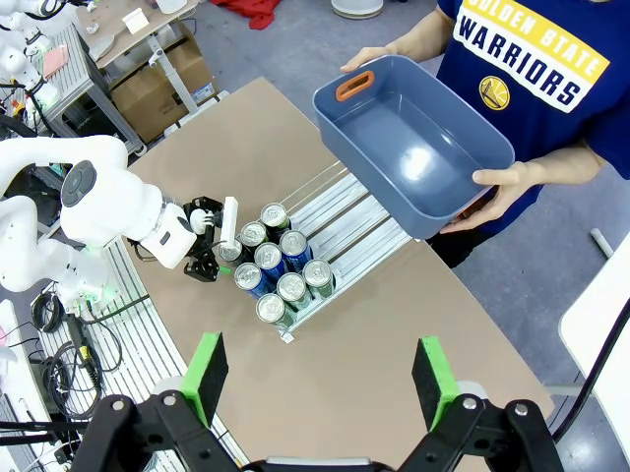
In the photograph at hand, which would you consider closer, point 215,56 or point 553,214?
point 553,214

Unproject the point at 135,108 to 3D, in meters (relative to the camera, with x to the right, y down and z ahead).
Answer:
(-1.057, -0.801, 1.811)

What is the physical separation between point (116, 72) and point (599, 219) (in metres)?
3.12

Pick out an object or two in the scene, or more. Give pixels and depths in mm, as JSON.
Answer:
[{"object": "tub", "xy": [413, 138], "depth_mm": 581}, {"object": "cans", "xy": [277, 274], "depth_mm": 667}]

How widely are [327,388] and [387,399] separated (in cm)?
12.7

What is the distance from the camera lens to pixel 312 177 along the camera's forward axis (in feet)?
2.81

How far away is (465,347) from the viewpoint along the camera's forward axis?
0.69m

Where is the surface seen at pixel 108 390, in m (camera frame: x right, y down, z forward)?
(-0.605, 0.434, 0.861)

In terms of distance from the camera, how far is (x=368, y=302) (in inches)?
29.19

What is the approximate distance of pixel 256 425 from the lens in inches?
26.83

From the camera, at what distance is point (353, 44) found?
83.85 inches

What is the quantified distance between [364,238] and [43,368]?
1.11 metres

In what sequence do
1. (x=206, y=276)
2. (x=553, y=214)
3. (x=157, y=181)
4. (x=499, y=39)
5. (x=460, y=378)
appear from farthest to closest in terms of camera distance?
1. (x=553, y=214)
2. (x=157, y=181)
3. (x=460, y=378)
4. (x=206, y=276)
5. (x=499, y=39)

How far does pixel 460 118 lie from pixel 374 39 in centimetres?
202.7

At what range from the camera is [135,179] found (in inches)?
17.47

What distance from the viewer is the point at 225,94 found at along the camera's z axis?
6.811 feet

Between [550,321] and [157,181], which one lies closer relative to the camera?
[157,181]

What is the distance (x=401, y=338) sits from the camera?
2.325ft
